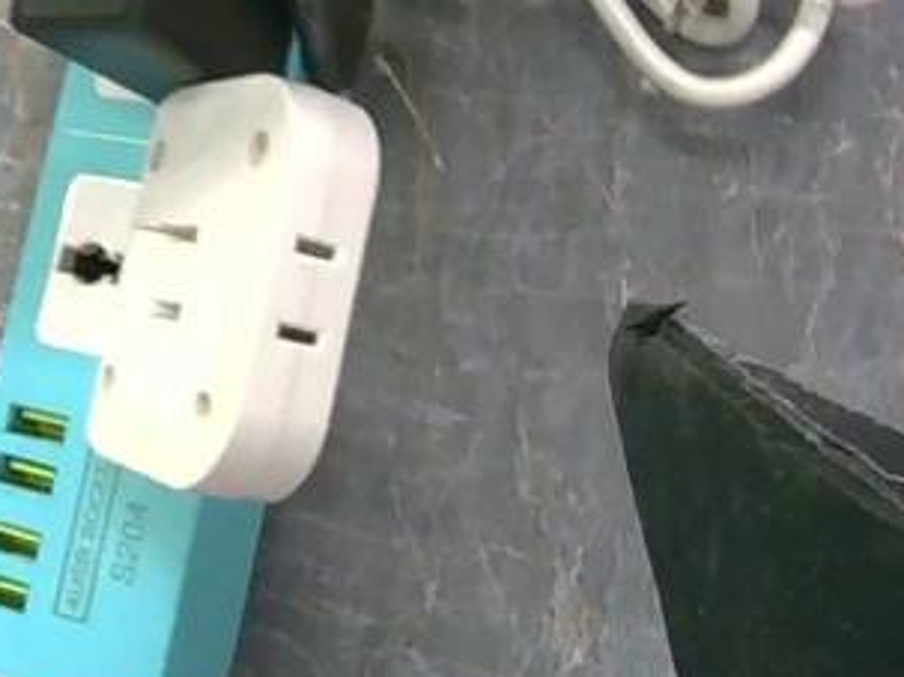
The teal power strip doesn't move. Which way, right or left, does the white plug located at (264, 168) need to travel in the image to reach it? Left
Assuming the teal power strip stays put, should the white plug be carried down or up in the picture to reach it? Down
